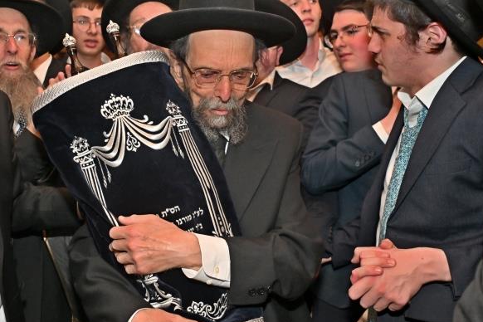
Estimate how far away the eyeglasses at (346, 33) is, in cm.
170.2
